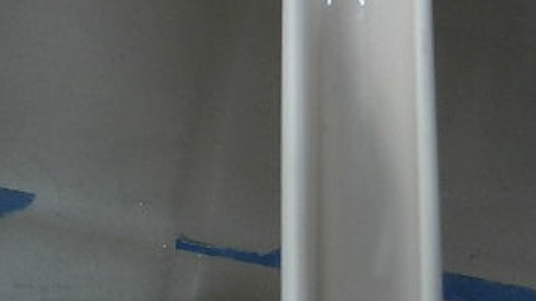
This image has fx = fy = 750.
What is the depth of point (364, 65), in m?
0.16
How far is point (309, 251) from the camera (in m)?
0.15
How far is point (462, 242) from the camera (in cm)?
26.2
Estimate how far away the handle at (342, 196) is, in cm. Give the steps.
Real size: about 3.1 cm
Opposite edges: (283, 198), (436, 194)
Apparent size = sqrt((436 - 283)^2 + (198 - 194)^2) = 153 px
Distance from the camera = focal length * real size / apparent size = 750 * 3.1 / 153 = 15.2 cm
